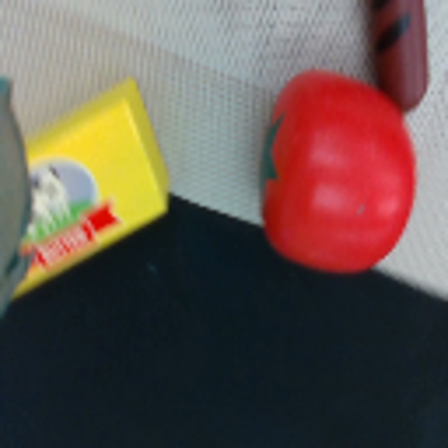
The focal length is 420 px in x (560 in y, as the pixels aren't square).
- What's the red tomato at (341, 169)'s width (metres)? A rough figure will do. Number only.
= 0.05
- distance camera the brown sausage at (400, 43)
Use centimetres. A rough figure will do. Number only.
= 16
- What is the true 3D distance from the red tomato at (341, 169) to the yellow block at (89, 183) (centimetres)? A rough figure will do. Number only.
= 9
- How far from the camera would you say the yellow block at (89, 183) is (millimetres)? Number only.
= 166
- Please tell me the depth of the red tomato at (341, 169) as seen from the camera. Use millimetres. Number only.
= 145
